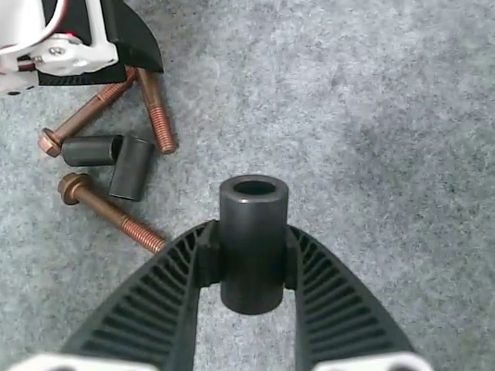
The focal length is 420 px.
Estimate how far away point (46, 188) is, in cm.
26.2
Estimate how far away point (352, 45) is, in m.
0.233
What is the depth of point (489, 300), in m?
0.186
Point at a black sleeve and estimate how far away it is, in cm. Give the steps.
Pixel: (254, 222)
Edges: (250, 314), (254, 175)
Size in the image = sqrt((254 - 250)**2 + (314 - 175)**2) = 139 px
Physical size ~ 4.0 cm
Distance from the camera = focal length * physical size / size in the image = 420 * 4.0 / 139 = 12.1 cm
